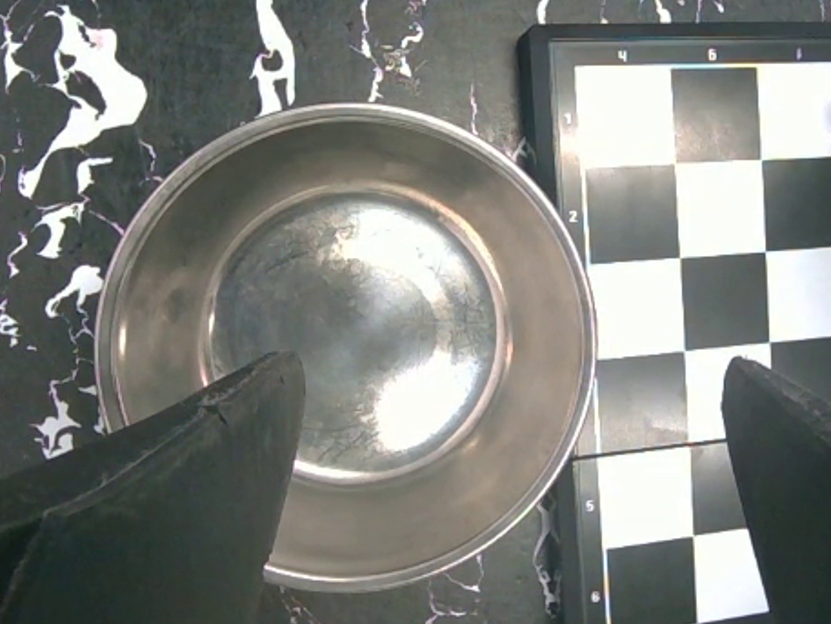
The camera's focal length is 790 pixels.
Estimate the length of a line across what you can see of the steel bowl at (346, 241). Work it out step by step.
Real size ≈ 13.8 cm
Edge pixels: (178, 170), (532, 505)
Size in the image = sqrt((532 - 178)^2 + (505 - 170)^2) = 487 px
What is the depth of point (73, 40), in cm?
24.0
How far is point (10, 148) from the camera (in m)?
0.237
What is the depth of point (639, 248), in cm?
26.3
